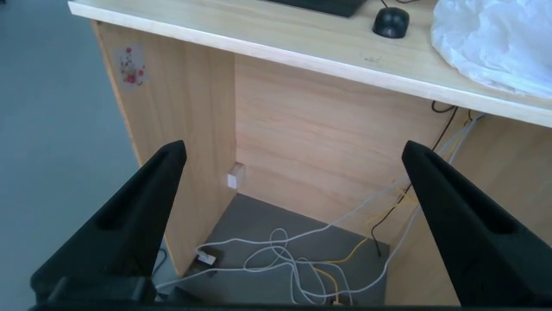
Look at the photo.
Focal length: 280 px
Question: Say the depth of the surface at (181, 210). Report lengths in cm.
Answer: 91.3 centimetres

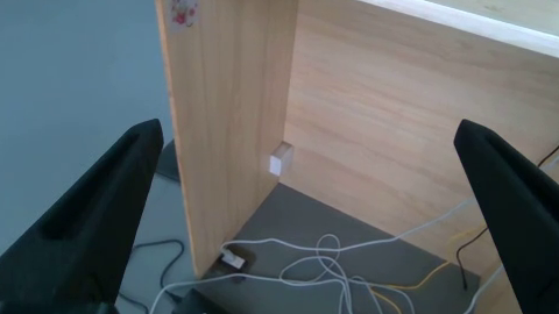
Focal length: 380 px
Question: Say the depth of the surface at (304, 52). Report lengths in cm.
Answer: 99.7 centimetres

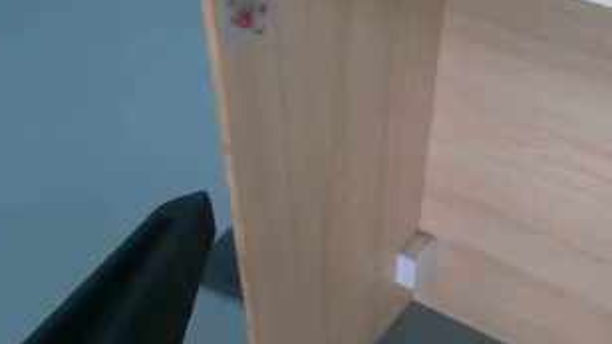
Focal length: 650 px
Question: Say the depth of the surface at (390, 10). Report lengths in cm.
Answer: 84.0 centimetres

